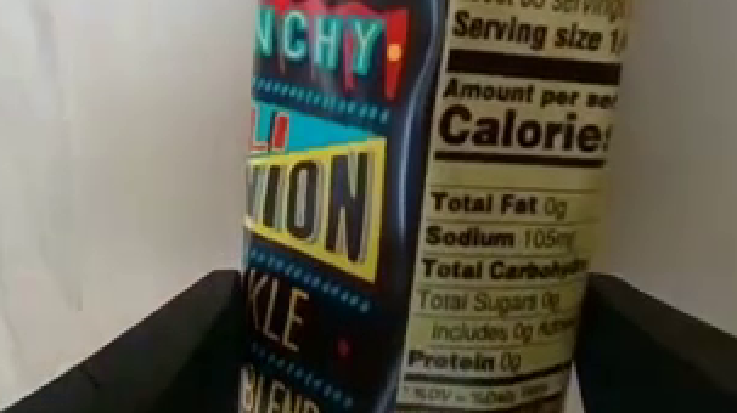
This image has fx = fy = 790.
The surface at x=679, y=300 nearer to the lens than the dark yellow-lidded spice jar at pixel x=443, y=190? No.
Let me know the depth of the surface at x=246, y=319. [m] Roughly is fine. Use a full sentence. Along the camera's viewing axis, the surface at x=246, y=319 is 0.10 m out.
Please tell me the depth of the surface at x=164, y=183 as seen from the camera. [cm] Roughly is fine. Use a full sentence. The surface at x=164, y=183 lies at roughly 13 cm from the camera.
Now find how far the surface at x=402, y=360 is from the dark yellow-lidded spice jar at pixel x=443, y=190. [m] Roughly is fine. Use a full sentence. The Euclidean distance from the dark yellow-lidded spice jar at pixel x=443, y=190 to the surface at x=402, y=360 measures 0.02 m.
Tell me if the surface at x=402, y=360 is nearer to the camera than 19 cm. Yes.
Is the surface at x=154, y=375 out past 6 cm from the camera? Yes.
